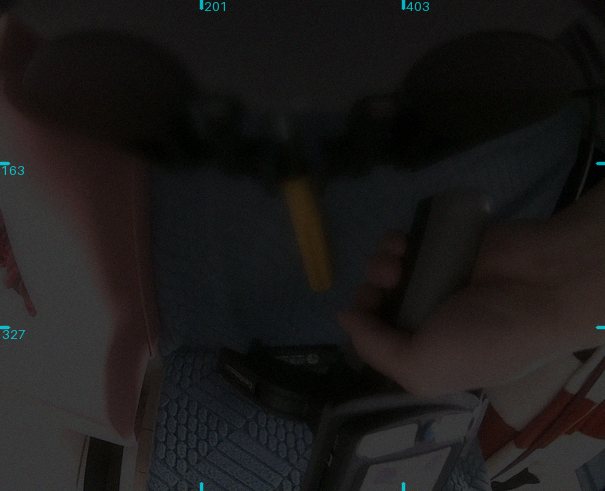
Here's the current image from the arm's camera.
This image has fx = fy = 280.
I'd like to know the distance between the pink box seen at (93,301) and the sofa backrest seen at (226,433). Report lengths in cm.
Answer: It comes to 19 centimetres.
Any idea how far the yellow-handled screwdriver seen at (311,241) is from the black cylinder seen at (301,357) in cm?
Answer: Approximately 13 centimetres.
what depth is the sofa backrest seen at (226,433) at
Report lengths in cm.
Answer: I'd estimate 22 centimetres.
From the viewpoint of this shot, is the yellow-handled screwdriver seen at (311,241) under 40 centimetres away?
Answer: yes
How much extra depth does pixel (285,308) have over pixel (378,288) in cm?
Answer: Around 10 centimetres deeper.
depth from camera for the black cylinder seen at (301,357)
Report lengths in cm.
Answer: Roughly 24 centimetres.
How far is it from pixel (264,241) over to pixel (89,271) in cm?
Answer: roughly 11 centimetres
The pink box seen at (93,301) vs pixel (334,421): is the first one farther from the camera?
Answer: yes
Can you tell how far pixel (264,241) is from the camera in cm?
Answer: Maybe 19 centimetres.
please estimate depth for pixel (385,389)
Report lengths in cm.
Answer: I'd say 10 centimetres.
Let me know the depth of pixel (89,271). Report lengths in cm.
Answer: Maybe 11 centimetres.
